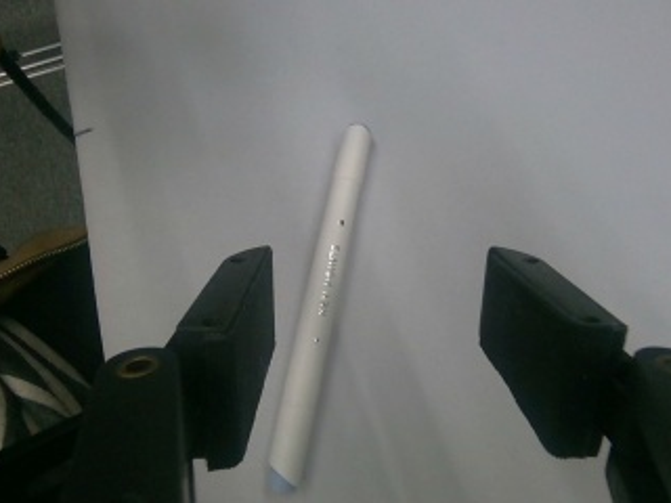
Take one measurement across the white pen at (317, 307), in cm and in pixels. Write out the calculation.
True span ≈ 1.3 cm
Endpoints: (303, 305), (336, 311)
Apparent span = √((336 - 303)² + (311 - 305)²) = 34 px
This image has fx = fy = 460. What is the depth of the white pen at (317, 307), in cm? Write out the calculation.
Distance from the camera = focal length · true span / apparent span = 460 · 1.3 / 34 = 17.6 cm
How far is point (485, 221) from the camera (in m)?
0.19
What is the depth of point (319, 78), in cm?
22.1
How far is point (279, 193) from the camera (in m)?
0.20
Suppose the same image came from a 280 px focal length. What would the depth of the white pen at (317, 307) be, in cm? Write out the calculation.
Distance from the camera = focal length · true span / apparent span = 280 · 1.3 / 34 = 10.7 cm
